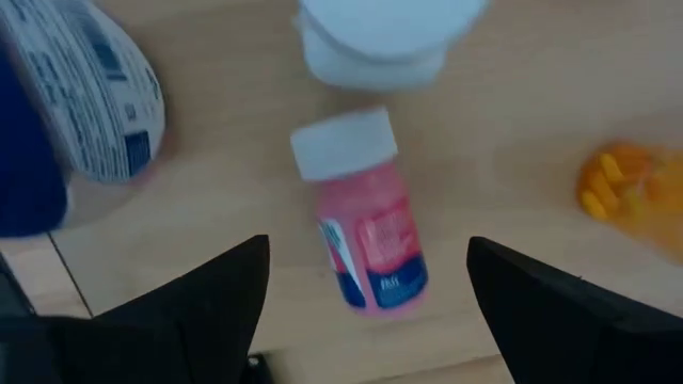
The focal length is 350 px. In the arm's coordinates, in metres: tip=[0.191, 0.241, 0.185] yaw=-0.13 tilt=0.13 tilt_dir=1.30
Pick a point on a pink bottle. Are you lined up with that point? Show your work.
Pink bottle: at (364, 227)
Going straight down, the gripper lands at: (370, 236)
Offset right in the picture ≈ -0.003 m
Offset up in the picture ≈ 0.004 m
Picture right, in the arm's axes = (cos(yaw), sin(yaw)) = (cos(-0.13), sin(-0.13)) = (0.992, -0.130)
Picture up, in the arm's axes = (-sin(yaw), cos(yaw)) = (0.130, 0.992)
Move = offset right · picture right + offset up · picture up = -0.003 · (0.992, -0.130) + 0.004 · (0.130, 0.992) = (-0.002, 0.004) m
Goal = tip + move = (0.191, 0.241) + (-0.002, 0.004) = (0.189, 0.245) m
Length of the move = √((-0.002)² + 0.004²) = 0.004 m
Lined up (within 0.02 m)? 0.004 < 0.02, so yes
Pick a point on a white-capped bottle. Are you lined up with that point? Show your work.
White-capped bottle: at (381, 37)
Going straight down, the gripper lands at: (370, 236)
Offset right in the picture ≈ -0.003 m
Offset up in the picture ≈ 0.057 m
Picture right, in the arm's axes = (cos(yaw), sin(yaw)) = (cos(-0.13), sin(-0.13)) = (0.992, -0.130)
Picture up, in the arm's axes = (-sin(yaw), cos(yaw)) = (0.130, 0.992)
Move = offset right · picture right + offset up · picture up = -0.003 · (0.992, -0.130) + 0.057 · (0.130, 0.992) = (0.004, 0.057) m
Goal = tip + move = (0.191, 0.241) + (0.004, 0.057) = (0.195, 0.298) m
Length of the move = √(0.004² + 0.057²) = 0.057 m
Lined up (within 0.02 m)? 0.057 ≥ 0.02, so no
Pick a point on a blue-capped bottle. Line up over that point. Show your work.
Blue-capped bottle: at (64, 117)
Going straight down, the gripper lands at: (370, 236)
Offset right in the picture ≈ -0.078 m
Offset up in the picture ≈ 0.043 m
Picture right, in the arm's axes = (cos(yaw), sin(yaw)) = (cos(-0.13), sin(-0.13)) = (0.992, -0.130)
Picture up, in the arm's axes = (-sin(yaw), cos(yaw)) = (0.130, 0.992)
Move = offset right · picture right + offset up · picture up = -0.078 · (0.992, -0.130) + 0.043 · (0.130, 0.992) = (-0.072, 0.053) m
Goal = tip + move = (0.191, 0.241) + (-0.072, 0.053) = (0.119, 0.294) m
Length of the move = √((-0.072)² + 0.053²) = 0.089 m
Lined up before moving (within 0.02 m)? 0.089 ≥ 0.02, so no
